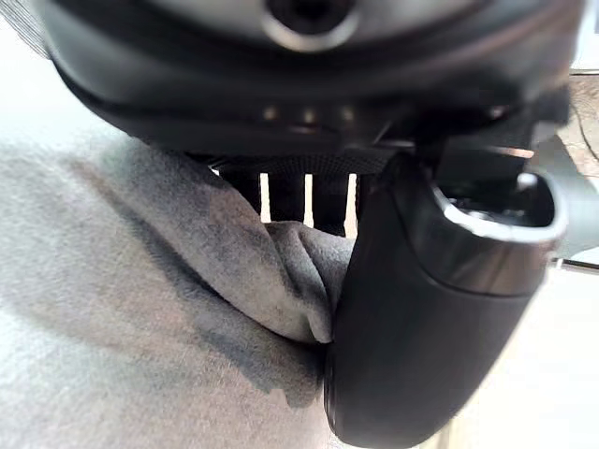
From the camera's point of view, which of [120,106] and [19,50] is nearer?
[120,106]

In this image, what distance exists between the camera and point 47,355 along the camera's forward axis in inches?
2.39

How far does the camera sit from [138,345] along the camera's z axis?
2.75 inches

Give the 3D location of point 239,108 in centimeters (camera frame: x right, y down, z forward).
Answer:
(-1.4, -2.5, 5.3)

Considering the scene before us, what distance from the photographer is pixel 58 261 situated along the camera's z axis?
0.06m

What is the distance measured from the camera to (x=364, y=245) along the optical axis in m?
0.07

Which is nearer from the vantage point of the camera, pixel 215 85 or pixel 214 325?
pixel 215 85

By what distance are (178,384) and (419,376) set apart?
0.196 ft

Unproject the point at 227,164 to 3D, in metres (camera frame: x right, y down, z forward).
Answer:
(-0.021, -0.019, 0.070)

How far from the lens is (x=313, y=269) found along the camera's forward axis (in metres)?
0.08

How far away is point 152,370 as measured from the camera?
0.07m

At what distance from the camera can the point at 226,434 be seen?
0.07m

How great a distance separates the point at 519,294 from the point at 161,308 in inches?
3.10

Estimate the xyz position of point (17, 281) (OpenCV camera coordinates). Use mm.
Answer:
(-65, 9, 60)

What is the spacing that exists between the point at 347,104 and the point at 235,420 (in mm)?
83

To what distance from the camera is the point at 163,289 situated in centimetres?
7.1

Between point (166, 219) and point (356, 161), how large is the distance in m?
0.05

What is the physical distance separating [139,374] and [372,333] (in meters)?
0.06

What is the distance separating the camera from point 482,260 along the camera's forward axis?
0.155 ft

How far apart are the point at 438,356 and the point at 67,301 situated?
84 millimetres
